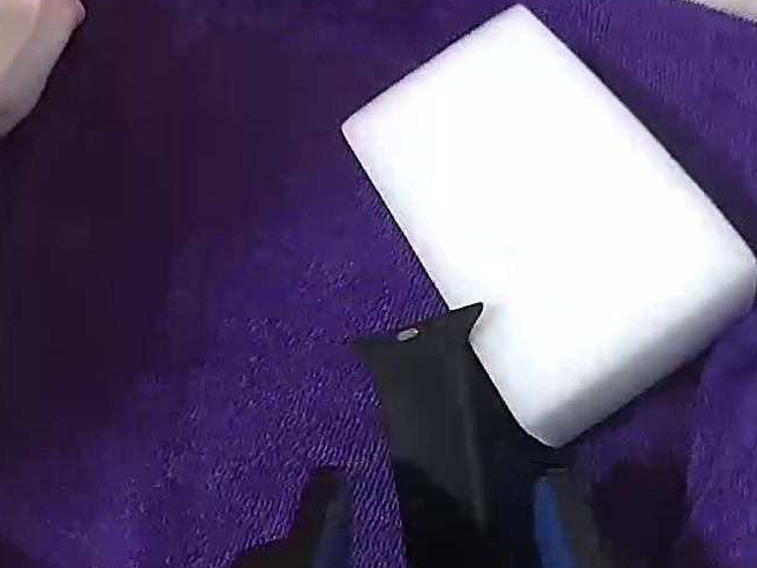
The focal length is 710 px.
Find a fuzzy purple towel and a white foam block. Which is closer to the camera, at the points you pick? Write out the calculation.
Fuzzy purple towel: pixel (111, 375), depth ~ 16.3 cm
White foam block: pixel (532, 197), depth ~ 12.7 cm
Depths: 12.7 < 16.3
Closer: white foam block
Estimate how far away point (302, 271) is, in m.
0.168
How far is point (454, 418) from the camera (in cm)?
12.4
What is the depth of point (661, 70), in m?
0.152
